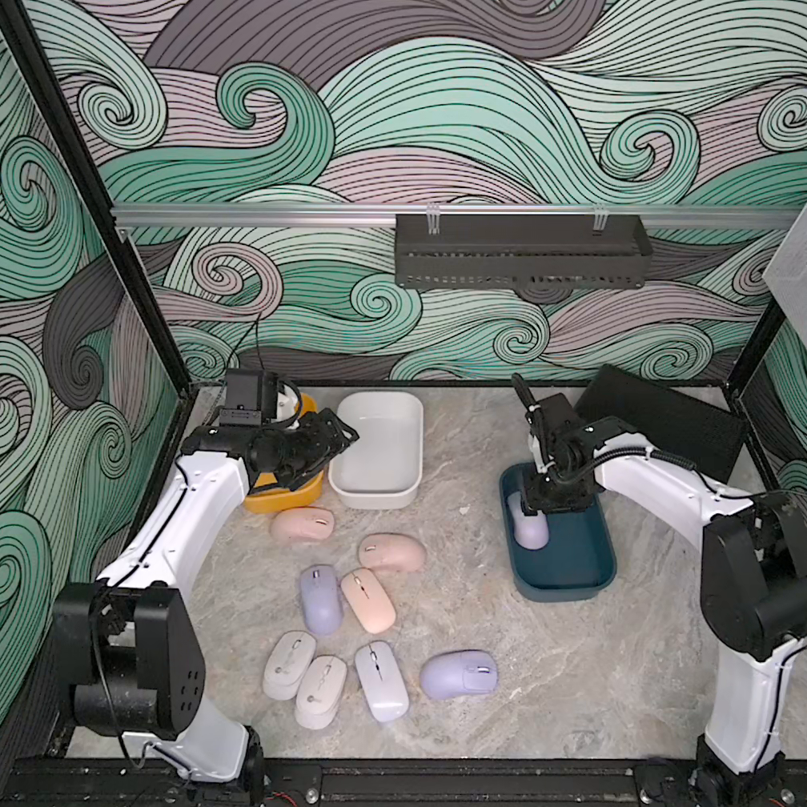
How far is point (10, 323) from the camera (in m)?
0.78
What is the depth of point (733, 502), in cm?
54.7
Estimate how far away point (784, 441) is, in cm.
112.3
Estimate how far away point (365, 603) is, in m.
0.91
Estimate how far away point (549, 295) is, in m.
1.13
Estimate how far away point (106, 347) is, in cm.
100.7
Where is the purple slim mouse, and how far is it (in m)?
(322, 600), 0.906 m
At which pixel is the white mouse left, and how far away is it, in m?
(293, 652), 0.853 m
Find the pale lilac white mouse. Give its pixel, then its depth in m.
(379, 671), 0.833 m
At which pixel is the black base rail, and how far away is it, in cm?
(790, 794), 74.2 cm
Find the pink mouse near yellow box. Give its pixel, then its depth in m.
(290, 523), 0.996 m
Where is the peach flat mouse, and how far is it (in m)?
(361, 591), 0.916 m
